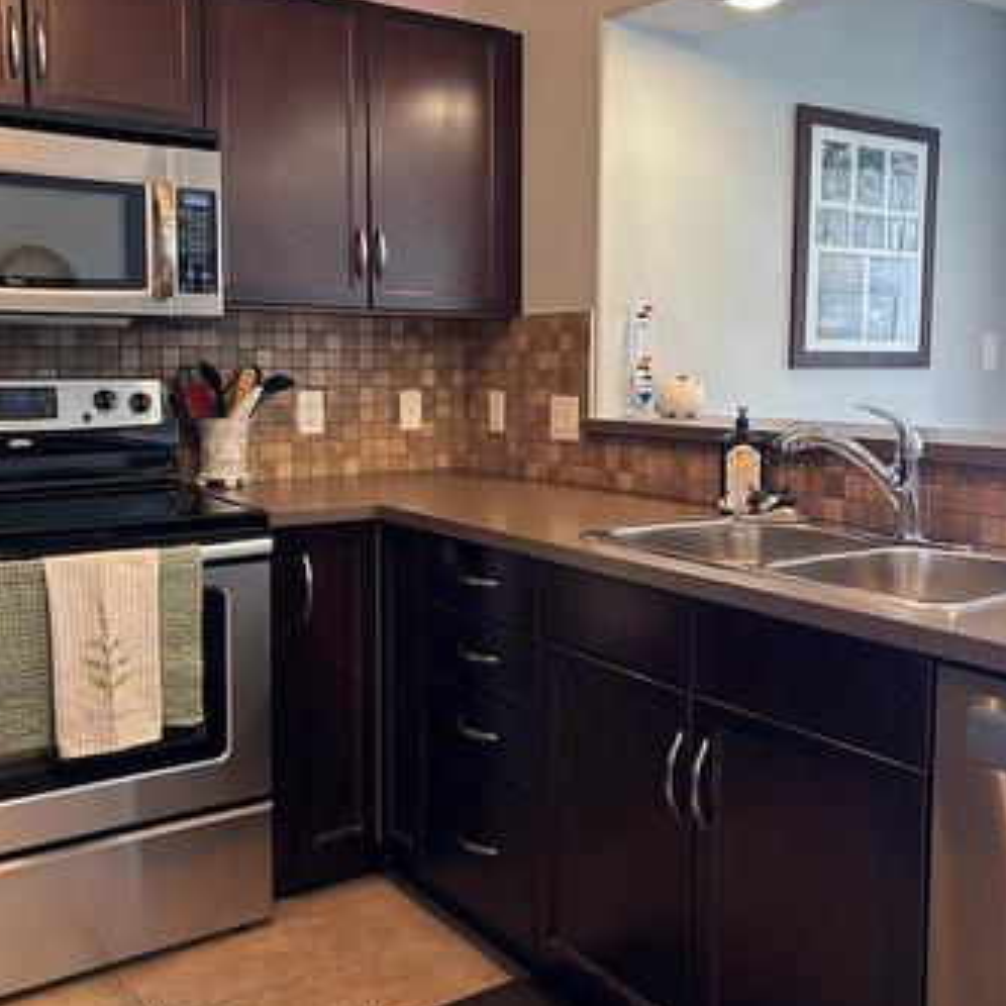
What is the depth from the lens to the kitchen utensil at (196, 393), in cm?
264.5
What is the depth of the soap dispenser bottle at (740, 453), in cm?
229.9
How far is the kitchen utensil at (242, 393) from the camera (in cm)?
265.8
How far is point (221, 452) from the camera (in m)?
2.67
